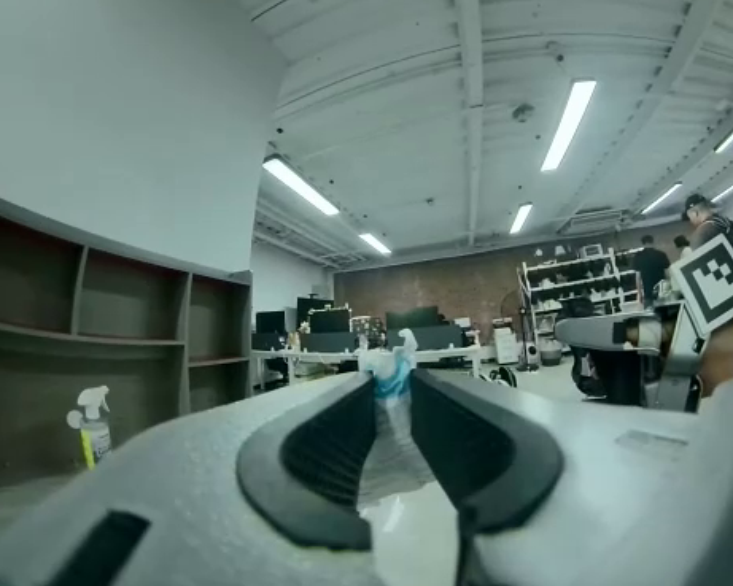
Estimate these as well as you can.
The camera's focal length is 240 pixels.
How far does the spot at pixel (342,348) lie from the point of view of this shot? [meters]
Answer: ~2.84 m
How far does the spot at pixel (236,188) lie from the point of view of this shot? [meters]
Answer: ~0.95 m
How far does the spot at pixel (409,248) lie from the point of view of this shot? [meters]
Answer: ~5.34 m
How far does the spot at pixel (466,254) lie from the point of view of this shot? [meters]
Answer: ~4.95 m
